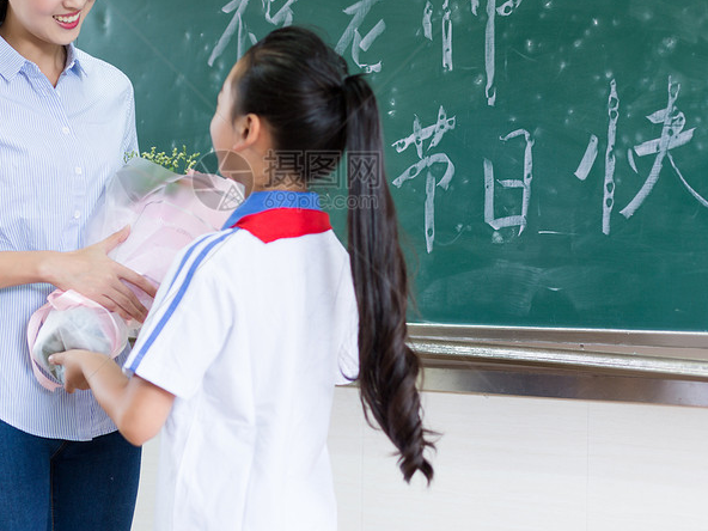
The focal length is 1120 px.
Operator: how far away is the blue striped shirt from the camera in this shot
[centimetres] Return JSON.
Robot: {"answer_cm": 178}
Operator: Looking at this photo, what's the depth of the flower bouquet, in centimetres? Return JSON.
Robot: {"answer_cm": 174}
